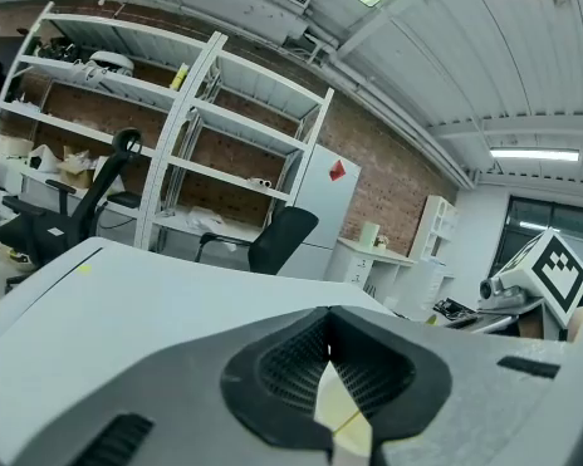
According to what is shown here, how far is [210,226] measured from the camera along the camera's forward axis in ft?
4.361

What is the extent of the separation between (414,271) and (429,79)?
2.925 m

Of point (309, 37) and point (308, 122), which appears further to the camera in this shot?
point (308, 122)

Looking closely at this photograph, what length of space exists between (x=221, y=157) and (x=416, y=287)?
3.420 meters

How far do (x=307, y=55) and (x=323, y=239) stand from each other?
205.9cm

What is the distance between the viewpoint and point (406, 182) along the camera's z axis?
268.1cm

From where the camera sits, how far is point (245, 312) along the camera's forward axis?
37.2 cm

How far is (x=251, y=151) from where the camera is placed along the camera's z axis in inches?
73.96

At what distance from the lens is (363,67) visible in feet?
5.711

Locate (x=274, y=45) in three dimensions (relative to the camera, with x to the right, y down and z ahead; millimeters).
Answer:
(-263, -1945, 1479)

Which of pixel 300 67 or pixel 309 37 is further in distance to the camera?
pixel 300 67

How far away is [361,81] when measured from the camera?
1.582 meters

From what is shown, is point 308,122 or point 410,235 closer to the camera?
point 308,122

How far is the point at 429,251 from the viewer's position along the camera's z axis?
2893mm

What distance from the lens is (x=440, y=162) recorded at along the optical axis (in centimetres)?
255.2

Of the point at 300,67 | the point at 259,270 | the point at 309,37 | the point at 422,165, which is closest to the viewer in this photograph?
the point at 259,270

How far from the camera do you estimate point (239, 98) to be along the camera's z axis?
1679 mm

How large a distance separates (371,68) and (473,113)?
144.4 centimetres

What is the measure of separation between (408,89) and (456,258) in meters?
3.371

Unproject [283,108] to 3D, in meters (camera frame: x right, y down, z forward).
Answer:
(-0.120, -1.269, 1.730)

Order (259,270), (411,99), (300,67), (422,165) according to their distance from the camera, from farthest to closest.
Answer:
(422,165) > (411,99) > (300,67) > (259,270)

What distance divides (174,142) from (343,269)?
1969 mm

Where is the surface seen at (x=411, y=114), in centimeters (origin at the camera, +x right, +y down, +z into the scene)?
(182.4, -184.2, 225.2)
